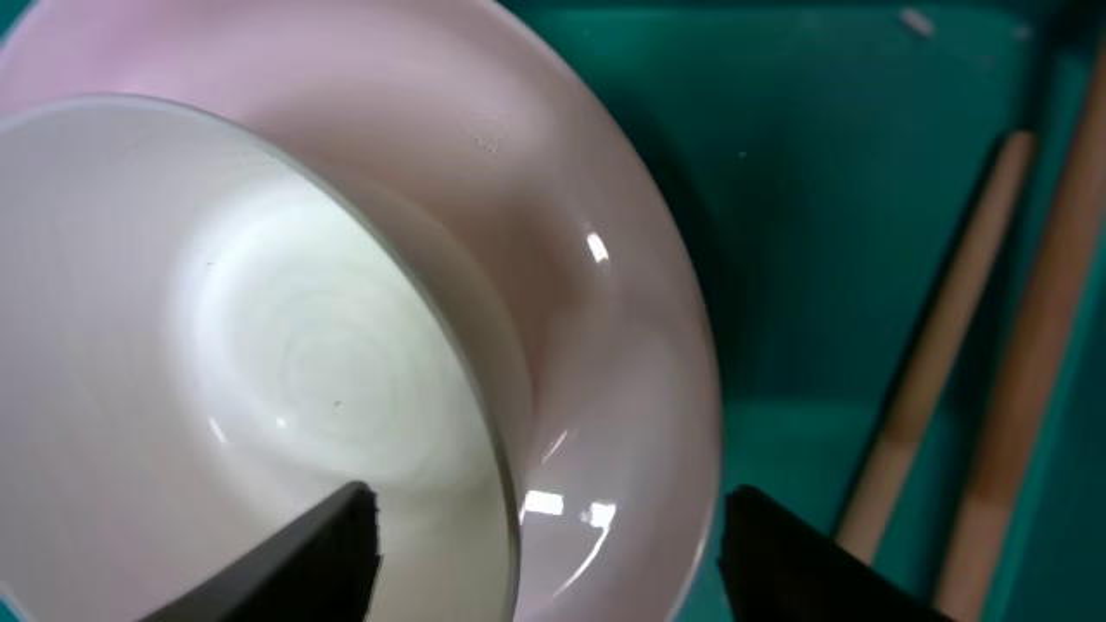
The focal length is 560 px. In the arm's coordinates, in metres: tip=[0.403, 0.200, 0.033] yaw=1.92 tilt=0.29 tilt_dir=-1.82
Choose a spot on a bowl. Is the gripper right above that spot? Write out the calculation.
Bowl: pixel (260, 346)
Going straight down, the gripper lands at: (580, 435)
Gap right in the picture ≈ -0.078 m
Gap up in the picture ≈ 0.014 m
Picture right, in the arm's axes = (cos(yaw), sin(yaw)) = (cos(1.92), sin(1.92)) = (-0.342, 0.940)
Picture up, in the arm's axes = (-sin(yaw), cos(yaw)) = (-0.940, -0.342)
Move = gap right × picture right + gap up × picture up = -0.078 × (-0.342, 0.940) + 0.014 × (-0.940, -0.342) = (0.014, -0.078) m
New position = tip + move = (0.403, 0.200) + (0.014, -0.078) = (0.417, 0.122) m
Distance to move = √(0.014² + (-0.078)²) = 0.079 m
Lined up (within 0.02 m)? 0.079 ≥ 0.02, so no
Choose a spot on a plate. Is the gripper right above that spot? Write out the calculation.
Plate: pixel (622, 294)
Going straight down, the gripper lands at: (580, 435)
Gap right in the picture ≈ 0.008 m
Gap up in the picture ≈ 0.032 m
Picture right, in the arm's axes = (cos(yaw), sin(yaw)) = (cos(1.92), sin(1.92)) = (-0.342, 0.940)
Picture up, in the arm's axes = (-sin(yaw), cos(yaw)) = (-0.940, -0.342)
Move = gap right × picture right + gap up × picture up = 0.008 × (-0.342, 0.940) + 0.032 × (-0.940, -0.342) = (-0.033, -0.003) m
New position = tip + move = (0.403, 0.200) + (-0.033, -0.003) = (0.370, 0.197) m
Distance to move = √((-0.033)² + (-0.003)²) = 0.033 m
Lined up (within 0.02 m)? 0.033 ≥ 0.02, so no
